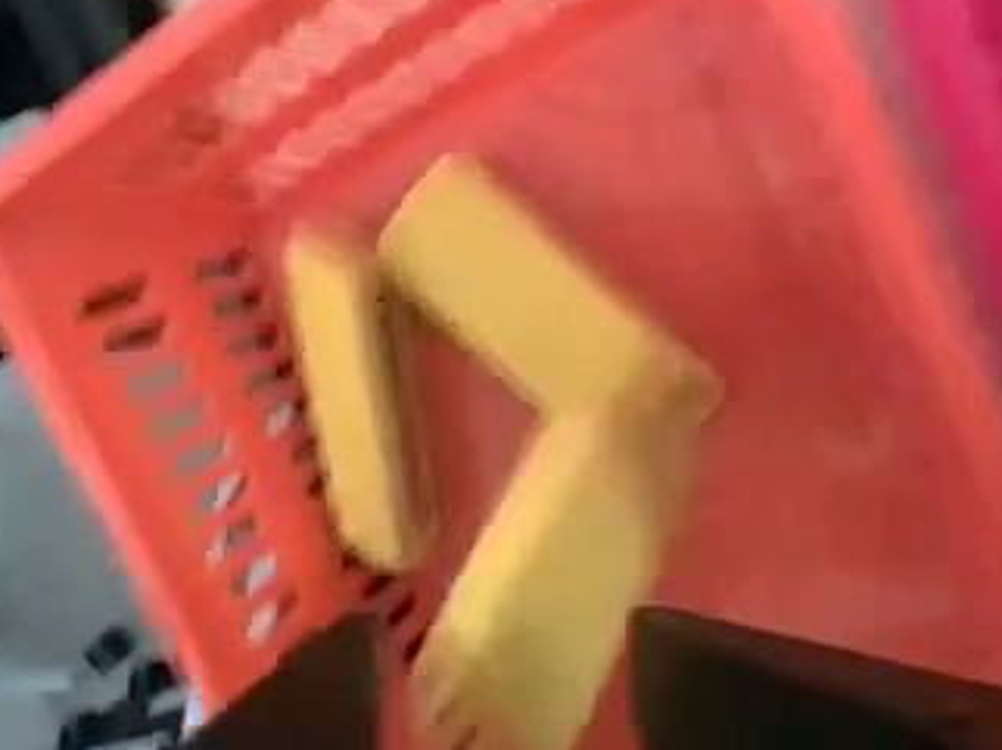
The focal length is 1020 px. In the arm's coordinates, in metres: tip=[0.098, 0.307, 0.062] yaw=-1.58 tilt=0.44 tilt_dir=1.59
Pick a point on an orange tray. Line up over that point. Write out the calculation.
Orange tray: at (623, 57)
Going straight down, the gripper lands at: (630, 510)
Gap right in the image: about -0.014 m
Gap up in the image: about 0.062 m
Image right, in the arm's axes = (cos(yaw), sin(yaw)) = (cos(-1.58), sin(-1.58)) = (-0.009, -1.000)
Image up, in the arm's axes = (-sin(yaw), cos(yaw)) = (1.000, -0.009)
Move = gap right * image right + gap up * image up = -0.014 * (-0.009, -1.000) + 0.062 * (1.000, -0.009) = (0.062, 0.013) m
Target = tip + move = (0.098, 0.307) + (0.062, 0.013) = (0.160, 0.320) m
Length of the move = sqrt(0.062^2 + 0.013^2) = 0.063 m
Lined up already (within 0.02 m)? 0.063 >= 0.02, so no
